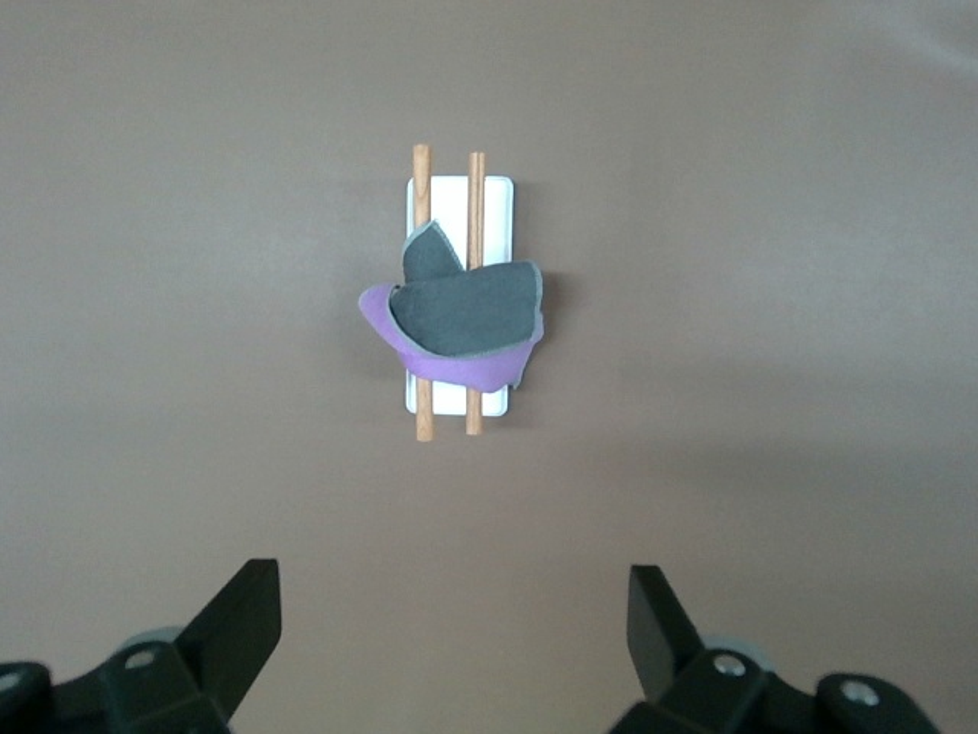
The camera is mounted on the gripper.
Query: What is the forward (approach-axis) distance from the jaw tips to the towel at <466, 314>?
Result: roughly 0.331m
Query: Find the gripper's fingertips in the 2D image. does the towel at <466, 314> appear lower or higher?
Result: higher
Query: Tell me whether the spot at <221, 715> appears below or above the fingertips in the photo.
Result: below
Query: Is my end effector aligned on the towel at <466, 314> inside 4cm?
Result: no
